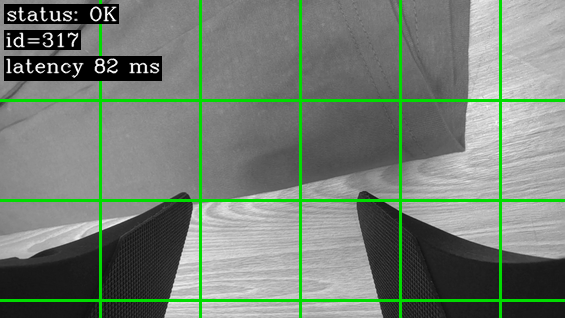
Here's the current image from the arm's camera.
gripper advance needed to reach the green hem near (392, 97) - 4.0 cm
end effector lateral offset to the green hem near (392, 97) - right by 6.2 cm
